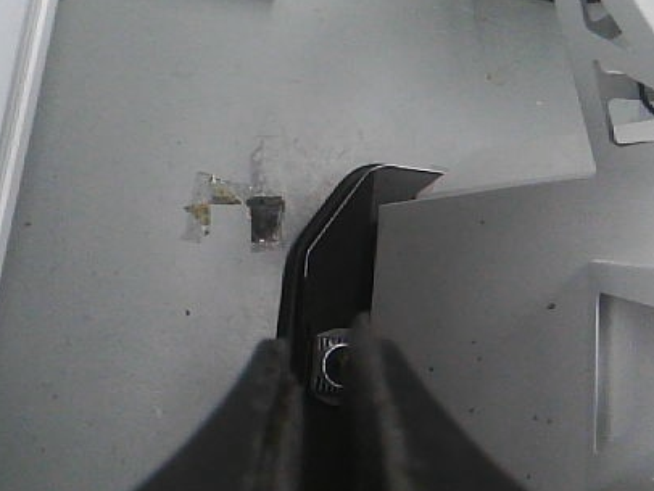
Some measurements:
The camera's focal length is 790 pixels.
Depth estimate for the surface at (591,113), please. Answer in inches. -> 21.1
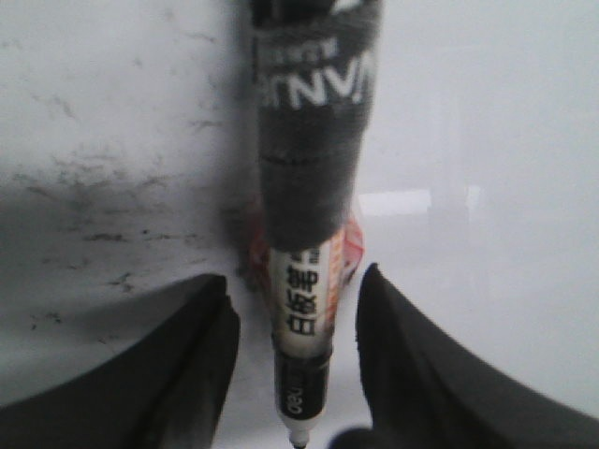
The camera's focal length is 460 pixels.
Depth estimate for the surface at (117,103), please. Answer in inches. -> 3.7
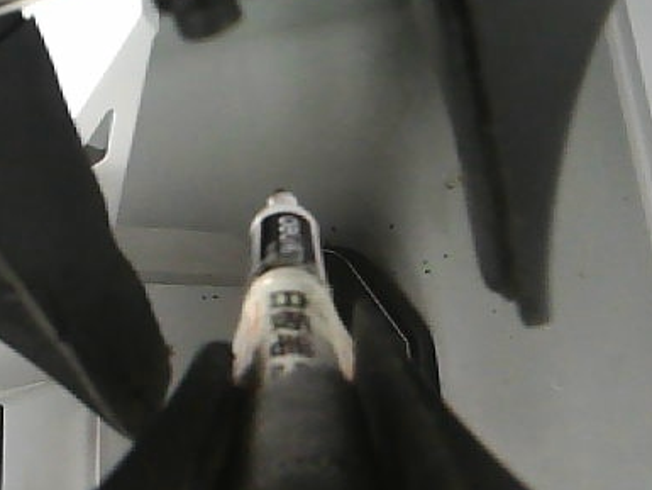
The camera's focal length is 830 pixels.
Depth estimate for the surface at (366,183), please. Answer in inches. -> 48.1
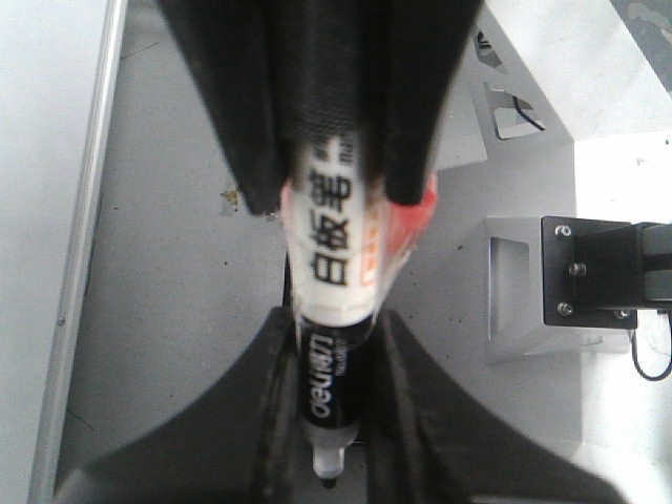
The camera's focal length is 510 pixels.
Depth estimate for the surface at (237,324), please. Answer in inches. -> 40.5
